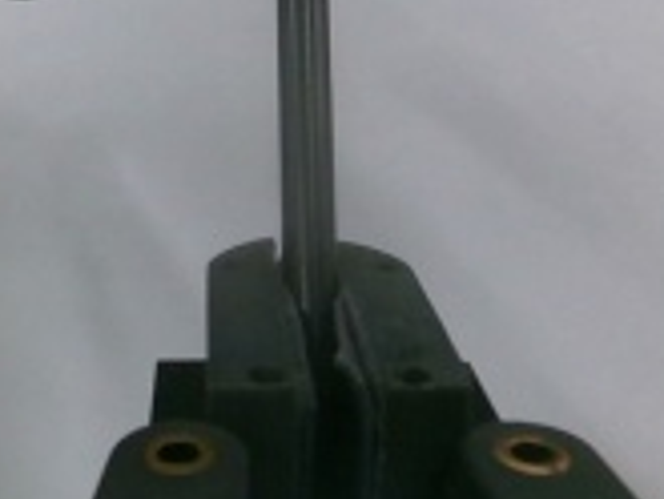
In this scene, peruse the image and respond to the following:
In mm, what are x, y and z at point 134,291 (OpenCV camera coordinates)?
(-57, 12, 247)

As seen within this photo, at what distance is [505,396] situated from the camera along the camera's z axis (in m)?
0.21

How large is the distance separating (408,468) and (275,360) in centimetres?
1.6

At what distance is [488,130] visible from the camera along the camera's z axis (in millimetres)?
297

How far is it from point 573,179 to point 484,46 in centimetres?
8.4

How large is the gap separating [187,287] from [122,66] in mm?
137

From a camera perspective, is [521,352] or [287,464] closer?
[287,464]

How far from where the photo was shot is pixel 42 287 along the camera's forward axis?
0.25m

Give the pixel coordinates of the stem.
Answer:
(303, 38)

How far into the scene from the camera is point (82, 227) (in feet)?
0.89

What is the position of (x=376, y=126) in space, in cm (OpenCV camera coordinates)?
(1.4, -4.2, 30.2)

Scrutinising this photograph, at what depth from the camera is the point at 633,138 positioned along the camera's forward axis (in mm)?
289

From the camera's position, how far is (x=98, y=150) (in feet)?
0.99

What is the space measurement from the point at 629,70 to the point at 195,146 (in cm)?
15.4

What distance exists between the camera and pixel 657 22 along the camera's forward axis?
0.34 metres

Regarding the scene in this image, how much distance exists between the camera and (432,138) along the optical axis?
29.5 centimetres

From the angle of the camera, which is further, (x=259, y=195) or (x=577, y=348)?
(x=259, y=195)

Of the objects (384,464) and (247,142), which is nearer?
(384,464)
